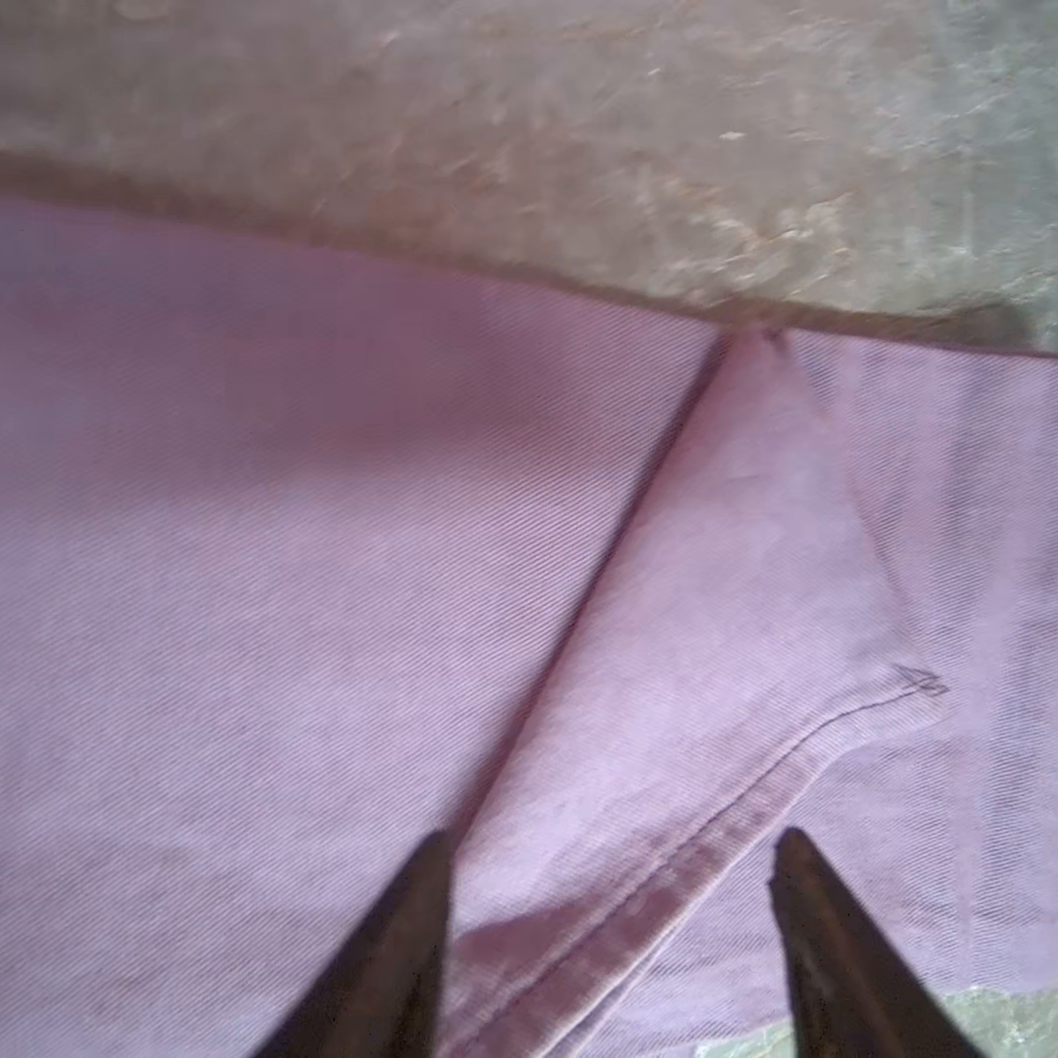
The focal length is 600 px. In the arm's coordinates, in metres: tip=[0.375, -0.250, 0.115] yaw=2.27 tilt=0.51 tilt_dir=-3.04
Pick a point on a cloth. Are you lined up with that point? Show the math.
Cloth: at (276, 556)
Spot straight below the gripper: (517, 689)
Gap right in the image ≈ -0.066 m
Gap up in the image ≈ 0.040 m
Image right, in the arm's axes = (cos(yaw), sin(yaw)) = (cos(2.27), sin(2.27)) = (-0.644, 0.765)
Image up, in the arm's axes = (-sin(yaw), cos(yaw)) = (-0.765, -0.644)
Move = gap right × image right + gap up × image up = -0.066 × (-0.644, 0.765) + 0.040 × (-0.765, -0.644) = (0.012, -0.076) m
Target = tip + move = (0.375, -0.250) + (0.012, -0.076) = (0.387, -0.326) m
Length of the move = √(0.012² + (-0.076)²) = 0.077 m
Lined up (within 0.02 m)? 0.077 ≥ 0.02, so no
